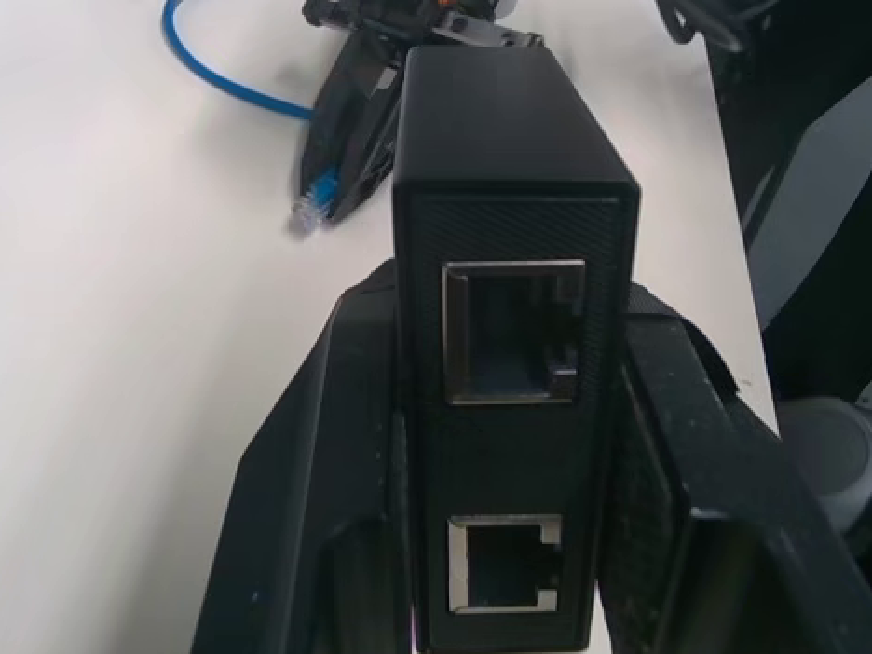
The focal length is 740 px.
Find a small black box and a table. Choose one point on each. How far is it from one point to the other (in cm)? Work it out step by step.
Small black box: pixel (515, 338), depth ≈ 6.5 cm
Table: pixel (12, 338), depth ≈ 21.3 cm
Offset in the image plane ≈ 13.0 cm
Depth offset = 21.3 − 6.5 = 14.8 cm
Total distance = √(offset in the image plane² + depth offset²) = √(13.0² + 14.8²) = 19.7 cm
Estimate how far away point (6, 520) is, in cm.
18.1
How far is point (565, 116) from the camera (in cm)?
7.9
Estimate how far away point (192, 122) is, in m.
0.293
